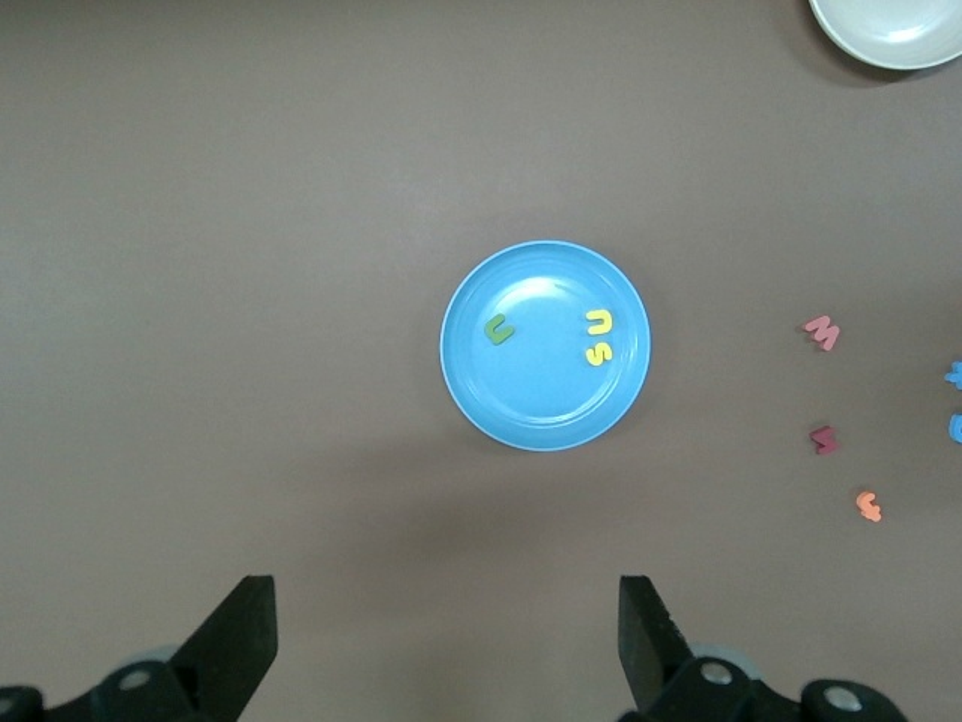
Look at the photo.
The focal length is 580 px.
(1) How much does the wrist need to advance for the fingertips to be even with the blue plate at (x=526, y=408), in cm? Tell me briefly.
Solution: The axial distance from the jaws to the blue plate at (x=526, y=408) is 40.5 cm.
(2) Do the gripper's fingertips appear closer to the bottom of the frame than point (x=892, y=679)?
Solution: No.
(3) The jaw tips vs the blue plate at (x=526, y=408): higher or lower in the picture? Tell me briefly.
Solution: The jaw tips are lower in the picture.
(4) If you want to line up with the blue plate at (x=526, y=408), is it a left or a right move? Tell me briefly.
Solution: Relative to the gripper, the blue plate at (x=526, y=408) is on the right.
